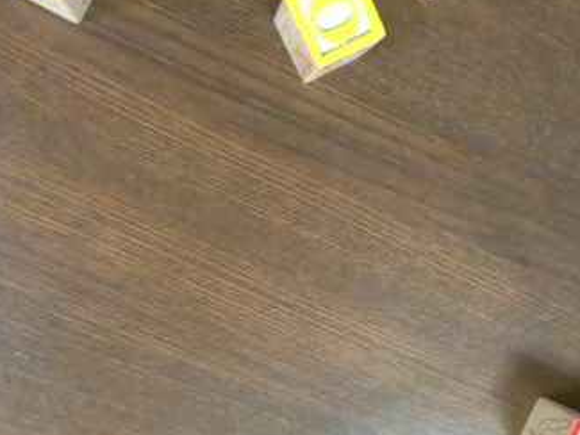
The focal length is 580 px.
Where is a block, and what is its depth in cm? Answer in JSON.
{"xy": [329, 24], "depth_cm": 21.8}
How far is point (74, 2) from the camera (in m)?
0.215
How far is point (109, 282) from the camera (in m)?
0.244
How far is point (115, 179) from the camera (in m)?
0.240
